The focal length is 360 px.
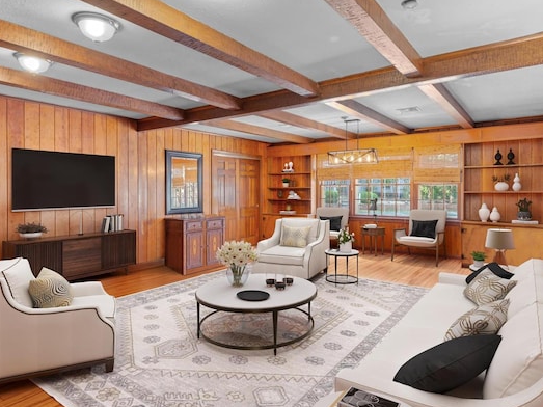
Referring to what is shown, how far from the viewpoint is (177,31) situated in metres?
2.44

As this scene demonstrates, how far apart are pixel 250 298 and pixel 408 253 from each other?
17.2ft

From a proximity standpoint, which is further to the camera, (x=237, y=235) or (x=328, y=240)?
(x=237, y=235)

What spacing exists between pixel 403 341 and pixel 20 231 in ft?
15.8

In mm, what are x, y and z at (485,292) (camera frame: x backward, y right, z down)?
(-2840, 1709, 708)

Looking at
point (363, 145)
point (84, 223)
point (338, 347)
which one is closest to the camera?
point (338, 347)

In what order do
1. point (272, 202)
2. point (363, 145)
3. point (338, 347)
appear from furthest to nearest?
point (272, 202) → point (363, 145) → point (338, 347)

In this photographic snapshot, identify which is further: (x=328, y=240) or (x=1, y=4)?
(x=328, y=240)

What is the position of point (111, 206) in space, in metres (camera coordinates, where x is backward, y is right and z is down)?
(-5.84, -2.60, 0.04)

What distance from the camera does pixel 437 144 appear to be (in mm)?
6949

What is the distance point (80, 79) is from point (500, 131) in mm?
6562

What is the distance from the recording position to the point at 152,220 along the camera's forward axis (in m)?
6.52

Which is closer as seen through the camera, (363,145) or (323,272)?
(323,272)

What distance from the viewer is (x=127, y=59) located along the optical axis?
339cm

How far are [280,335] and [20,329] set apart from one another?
2.05m

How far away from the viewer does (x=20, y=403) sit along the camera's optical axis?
2367mm

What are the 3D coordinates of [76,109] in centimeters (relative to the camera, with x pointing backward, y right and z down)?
(-539, -294, -142)

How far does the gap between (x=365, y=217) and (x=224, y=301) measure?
5.55 m

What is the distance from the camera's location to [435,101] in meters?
4.54

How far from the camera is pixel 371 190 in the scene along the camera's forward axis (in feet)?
26.8

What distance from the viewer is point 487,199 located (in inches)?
266

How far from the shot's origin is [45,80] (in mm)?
3920

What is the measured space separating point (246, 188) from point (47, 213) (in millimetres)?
4454
